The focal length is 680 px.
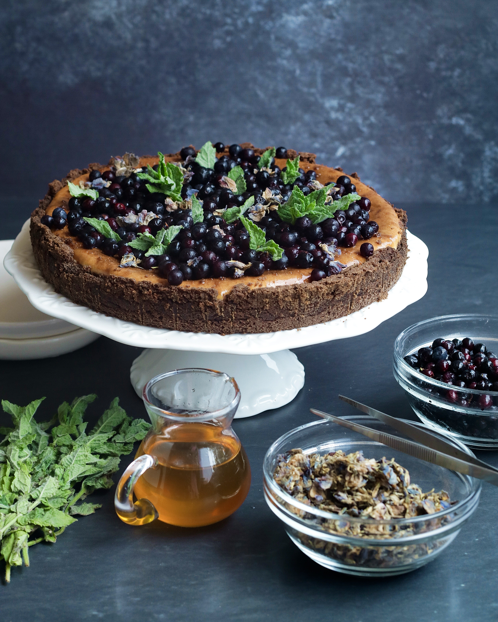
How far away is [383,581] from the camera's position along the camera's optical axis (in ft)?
5.02

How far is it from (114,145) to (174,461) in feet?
11.9

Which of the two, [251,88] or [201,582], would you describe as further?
[251,88]

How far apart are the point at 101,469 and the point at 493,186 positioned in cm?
384

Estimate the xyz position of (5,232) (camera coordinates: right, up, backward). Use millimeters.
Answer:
(-1368, 443, -3818)

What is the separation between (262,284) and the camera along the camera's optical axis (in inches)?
76.1

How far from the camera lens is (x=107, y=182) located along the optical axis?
2566mm

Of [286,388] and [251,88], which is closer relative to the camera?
[286,388]

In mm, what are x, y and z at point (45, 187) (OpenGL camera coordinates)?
(-1452, 885, -4867)

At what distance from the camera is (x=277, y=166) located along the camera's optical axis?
271 cm

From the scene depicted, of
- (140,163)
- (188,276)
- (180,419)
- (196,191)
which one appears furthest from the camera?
(140,163)

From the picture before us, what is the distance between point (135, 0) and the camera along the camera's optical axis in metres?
4.30

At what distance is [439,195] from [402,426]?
357cm

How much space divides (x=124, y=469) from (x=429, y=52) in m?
3.58

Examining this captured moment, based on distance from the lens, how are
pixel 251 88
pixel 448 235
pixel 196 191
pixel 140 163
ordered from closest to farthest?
pixel 196 191
pixel 140 163
pixel 448 235
pixel 251 88

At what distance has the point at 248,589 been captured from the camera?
1.53 metres

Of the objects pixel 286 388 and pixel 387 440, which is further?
pixel 286 388

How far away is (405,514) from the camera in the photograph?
1.43m

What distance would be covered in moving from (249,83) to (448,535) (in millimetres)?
3755

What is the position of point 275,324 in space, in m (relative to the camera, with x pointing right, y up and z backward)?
(0.08, -0.04, -1.96)

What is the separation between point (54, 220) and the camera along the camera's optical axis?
2.27 metres

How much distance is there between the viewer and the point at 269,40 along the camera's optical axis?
174 inches

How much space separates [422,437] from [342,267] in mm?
608
